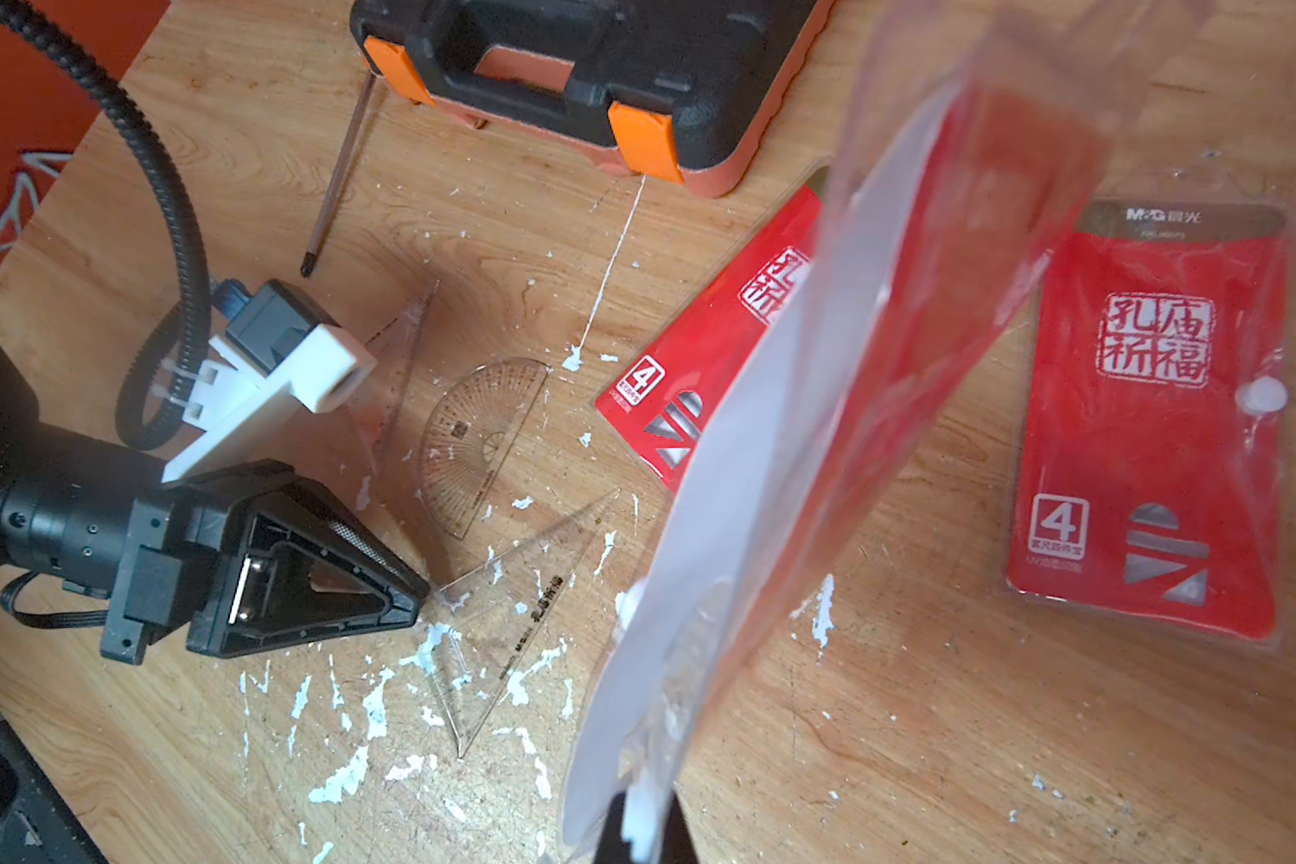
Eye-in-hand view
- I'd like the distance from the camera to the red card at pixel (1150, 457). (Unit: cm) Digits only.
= 22.2
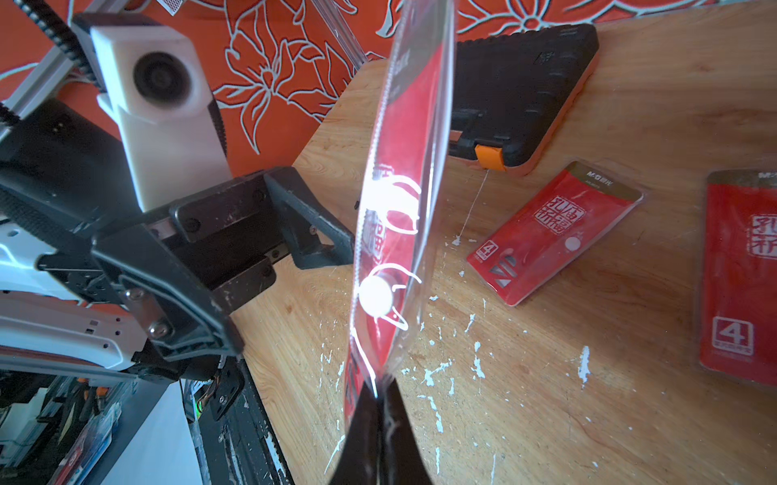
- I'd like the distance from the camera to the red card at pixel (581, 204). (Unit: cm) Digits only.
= 28.7
